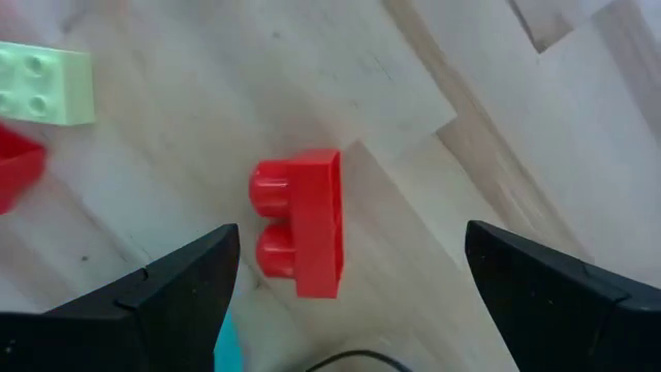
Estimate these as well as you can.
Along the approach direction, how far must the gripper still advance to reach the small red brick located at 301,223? Depth-wise, along the approach, the small red brick located at 301,223 lies in front of the fingers by 32 millimeters.
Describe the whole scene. A close view looks down on a pale wood-plank surface, with a red two-stud toy brick lying on its side near the middle. A pale green brick and another red piece are at the left edge, and part of a bright blue object shows at the bottom. Two black gripper fingers reach in from the lower corners, and a thin dark cable-like curve is at the bottom between them.
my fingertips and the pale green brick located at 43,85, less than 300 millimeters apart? yes
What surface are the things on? A pale wood-plank surface
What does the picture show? A red toy brick lies on its side on a pale wooden surface between two black gripper fingers, with other colored pieces partly in view.
